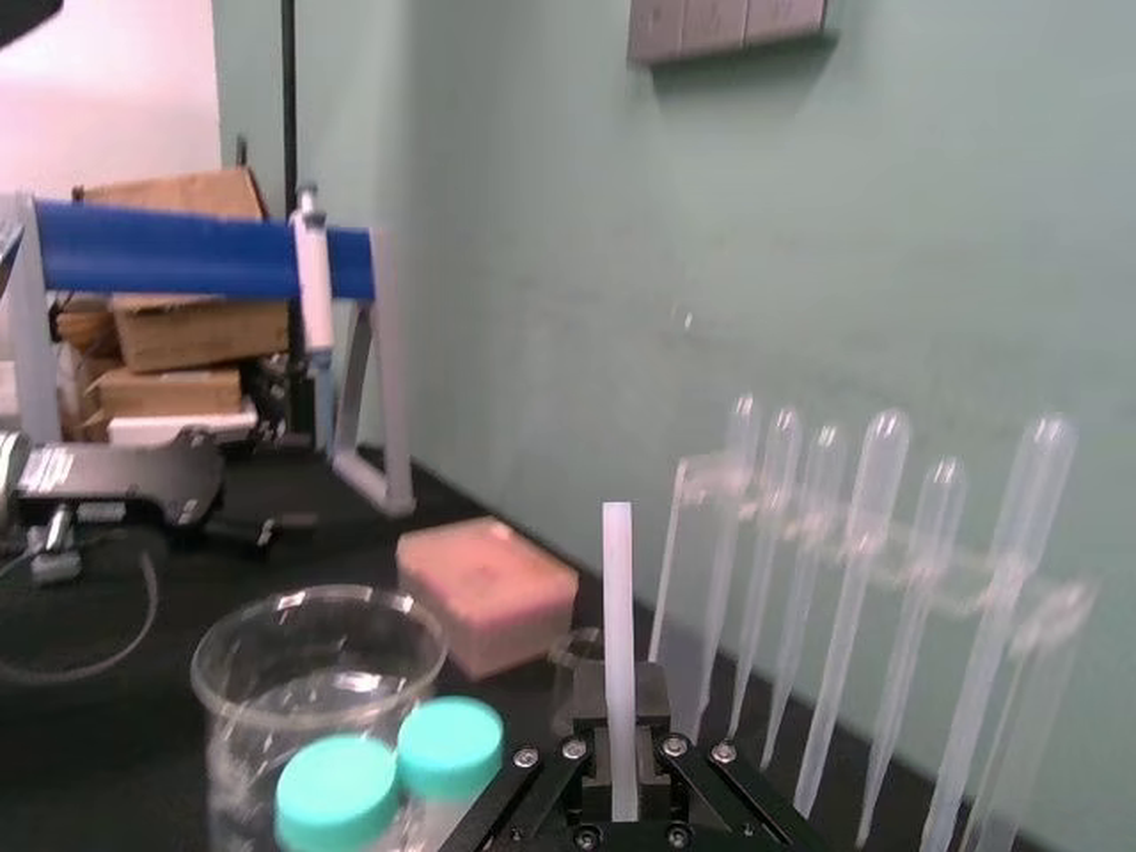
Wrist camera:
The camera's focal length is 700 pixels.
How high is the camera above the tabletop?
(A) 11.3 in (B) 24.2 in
A
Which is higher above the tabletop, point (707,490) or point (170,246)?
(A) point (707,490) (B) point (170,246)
B
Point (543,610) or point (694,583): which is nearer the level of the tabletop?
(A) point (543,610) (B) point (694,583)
A
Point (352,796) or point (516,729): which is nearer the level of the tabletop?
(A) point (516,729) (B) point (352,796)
A
